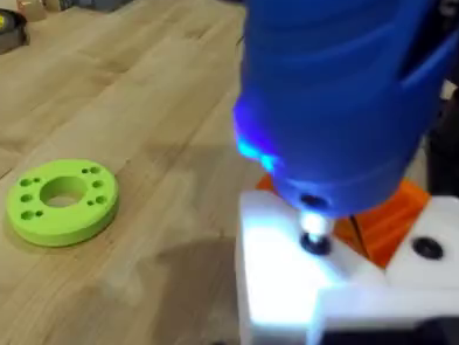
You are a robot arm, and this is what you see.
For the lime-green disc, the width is 3.4 inches.
